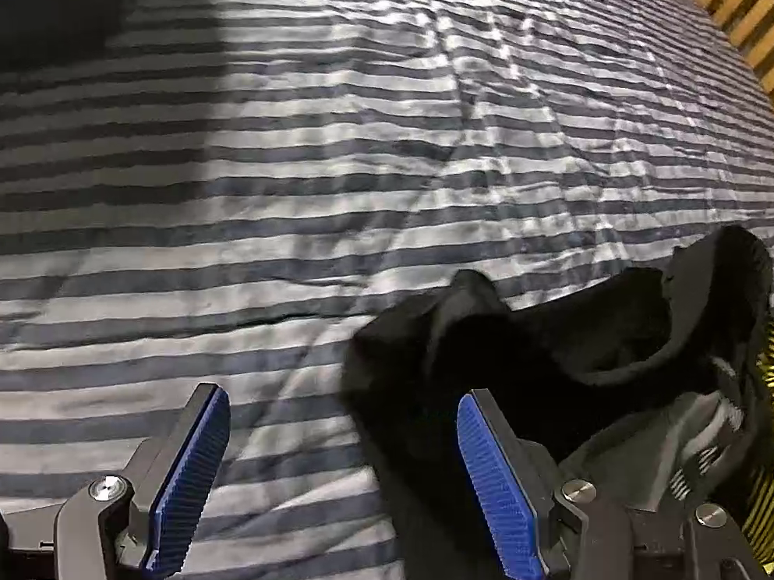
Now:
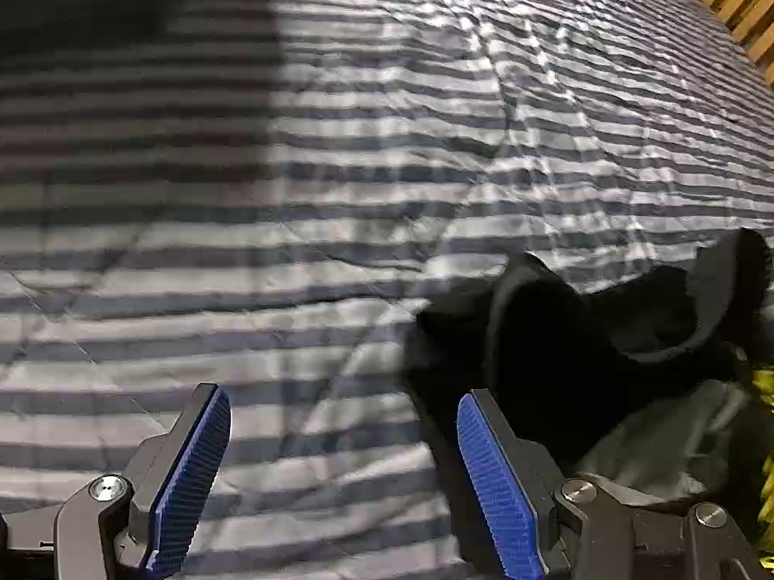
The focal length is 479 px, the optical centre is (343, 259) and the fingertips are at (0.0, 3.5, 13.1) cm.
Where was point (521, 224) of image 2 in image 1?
[475, 230]
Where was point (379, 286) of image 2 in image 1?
[319, 305]
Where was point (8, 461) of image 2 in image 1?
out of view
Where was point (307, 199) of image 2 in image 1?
[244, 216]
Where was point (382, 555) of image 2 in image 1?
out of view
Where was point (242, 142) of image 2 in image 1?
[181, 159]
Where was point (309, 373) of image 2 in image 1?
[245, 397]
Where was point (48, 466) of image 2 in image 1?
[0, 493]
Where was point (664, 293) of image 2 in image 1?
[633, 299]
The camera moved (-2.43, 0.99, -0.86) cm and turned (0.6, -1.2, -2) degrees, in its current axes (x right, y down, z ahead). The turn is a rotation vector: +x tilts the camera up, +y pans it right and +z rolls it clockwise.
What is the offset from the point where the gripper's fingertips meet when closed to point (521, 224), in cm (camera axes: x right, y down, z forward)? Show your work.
Match in image 1: (475, 230)
Lens distortion: too large to triangulate
Estimated depth ≈ 26.5 cm
Right of the camera ≈ 10.4 cm
Down from the camera ≈ -2.0 cm
Offset = (right, down, depth) − fingertips = (10.4, -2.0, 26.5) − (0.0, 3.5, 13.1) = (10.4, -5.5, 13.4) cm
Would closing now pinch that exact spot? no
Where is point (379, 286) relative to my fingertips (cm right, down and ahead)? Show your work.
Match in image 1: (319, 305)
Lens distortion: small
With the camera's turn undone = (319, 305) rotated by (-0.6, 1.2, 2) degrees = (327, 309)
Shift in x = 327 − 379 = -52 px
Pixels from centre = 327 − 343 = -16 px
Depth = (focal length × move right − pixels from centre × move ahead) ÷ shift = (479 × (-2.43) − (-16) × (-0.86)) ÷ (-52) = (-1163.97 − 13.76) ÷ (-52) = -1177.73 ÷ (-52) = 22.6 cm
Right of the camera = (x − centre x) × depth ÷ focal length = (379 − 343) × 22.6 ÷ 479 = 1.7 cm
Down from the camera = (y − centre y) × depth ÷ focal length = (286 − 259) × 22.6 ÷ 479 = 1.3 cm
Offset = (right, down, depth) − fingertips = (1.7, 1.3, 22.6) − (0.0, 3.5, 13.1) = (1.7, -2.2, 9.5) cm
Would closing now pinch that exact spot? no
